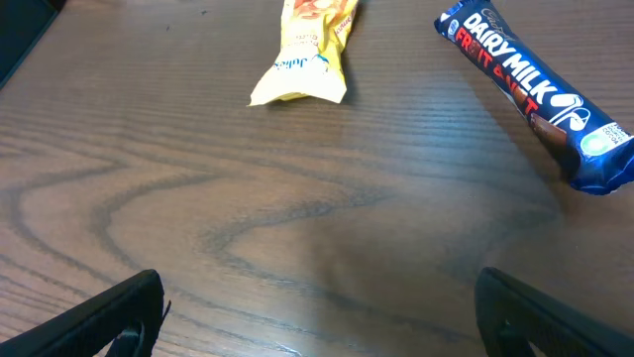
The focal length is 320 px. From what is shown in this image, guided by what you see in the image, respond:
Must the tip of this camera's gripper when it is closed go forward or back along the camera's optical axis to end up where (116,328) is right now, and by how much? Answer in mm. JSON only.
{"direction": "back", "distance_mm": 19}

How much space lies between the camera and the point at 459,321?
0.500 ft

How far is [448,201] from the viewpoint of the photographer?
0.581 feet

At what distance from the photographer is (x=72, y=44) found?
0.33m

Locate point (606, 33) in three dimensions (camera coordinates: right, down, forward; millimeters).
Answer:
(182, -89, 198)

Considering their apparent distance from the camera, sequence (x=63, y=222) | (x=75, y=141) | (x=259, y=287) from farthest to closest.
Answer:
(x=75, y=141) → (x=63, y=222) → (x=259, y=287)

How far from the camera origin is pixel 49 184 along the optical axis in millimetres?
251

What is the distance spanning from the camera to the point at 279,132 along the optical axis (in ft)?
0.73

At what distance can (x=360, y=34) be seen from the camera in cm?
24.4

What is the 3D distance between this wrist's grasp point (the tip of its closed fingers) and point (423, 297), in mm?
89

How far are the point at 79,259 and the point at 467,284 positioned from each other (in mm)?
242

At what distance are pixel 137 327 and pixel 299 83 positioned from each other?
0.16 m

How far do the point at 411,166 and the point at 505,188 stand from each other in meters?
0.05

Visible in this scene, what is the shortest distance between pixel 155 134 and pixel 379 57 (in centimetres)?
18.0

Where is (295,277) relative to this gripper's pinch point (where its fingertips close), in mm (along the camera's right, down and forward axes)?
(-10, 21, 84)

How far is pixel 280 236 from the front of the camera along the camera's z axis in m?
0.19

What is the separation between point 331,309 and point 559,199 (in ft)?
0.43

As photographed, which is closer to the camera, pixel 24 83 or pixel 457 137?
pixel 457 137

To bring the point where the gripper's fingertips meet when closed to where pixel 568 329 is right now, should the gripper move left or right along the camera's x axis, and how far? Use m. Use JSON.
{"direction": "right", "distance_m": 0.050}

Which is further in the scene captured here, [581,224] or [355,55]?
[355,55]

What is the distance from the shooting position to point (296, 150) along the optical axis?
21.4cm

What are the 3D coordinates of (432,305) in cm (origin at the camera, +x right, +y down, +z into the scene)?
(5.8, 6.4, 15.8)

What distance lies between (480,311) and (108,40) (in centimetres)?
38.2

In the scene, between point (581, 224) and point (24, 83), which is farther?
point (24, 83)

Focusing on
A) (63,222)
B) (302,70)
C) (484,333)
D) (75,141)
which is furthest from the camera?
(75,141)

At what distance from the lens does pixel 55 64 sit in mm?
320

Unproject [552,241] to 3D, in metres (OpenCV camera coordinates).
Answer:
(0.118, 0.032, 0.158)
